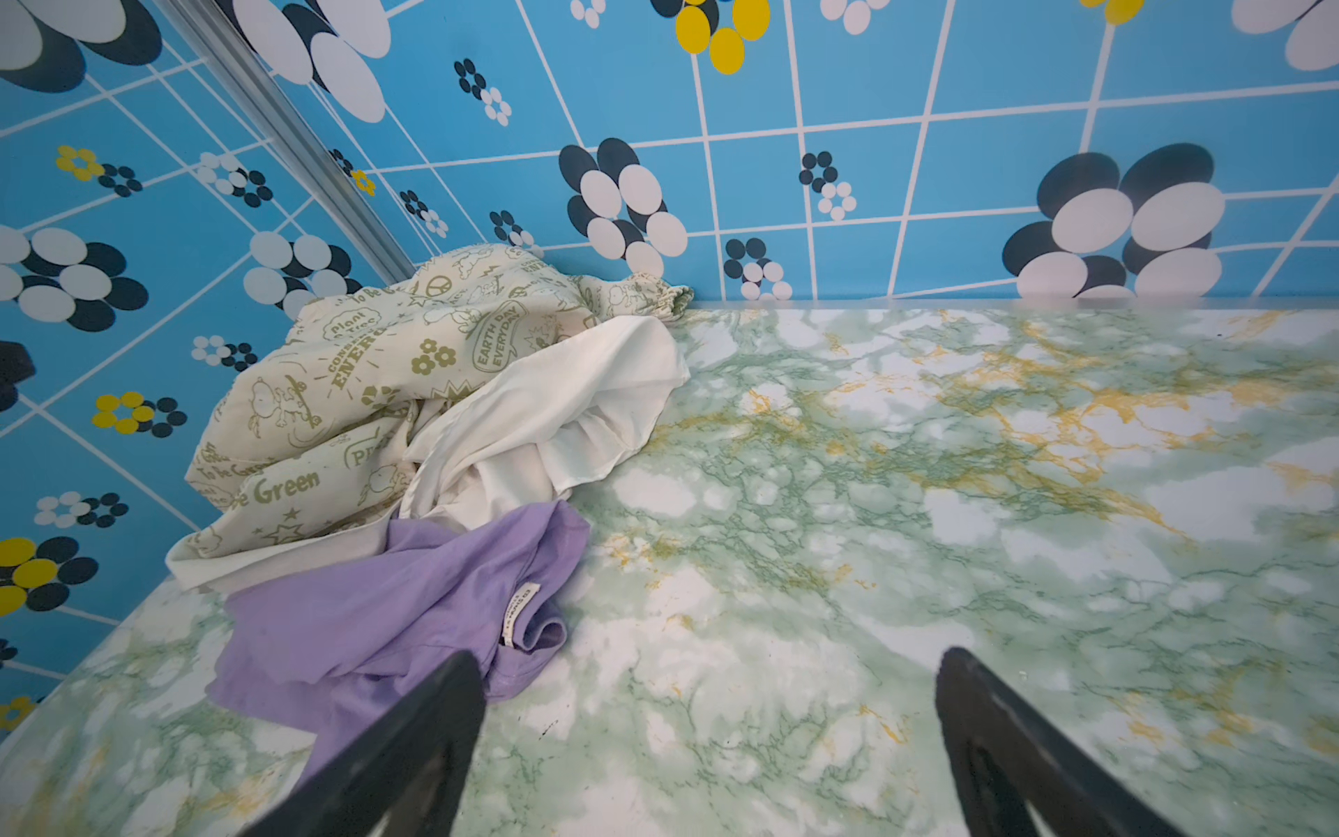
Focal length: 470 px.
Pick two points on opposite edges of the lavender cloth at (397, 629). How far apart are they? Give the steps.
Real size ≈ 34.0 cm
Edge pixels: (215, 702), (579, 557)
Apparent size = √((579 − 215)² + (702 − 557)²) = 392 px
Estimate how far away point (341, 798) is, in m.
0.06
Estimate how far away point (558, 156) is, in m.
0.55
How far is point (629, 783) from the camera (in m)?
0.28
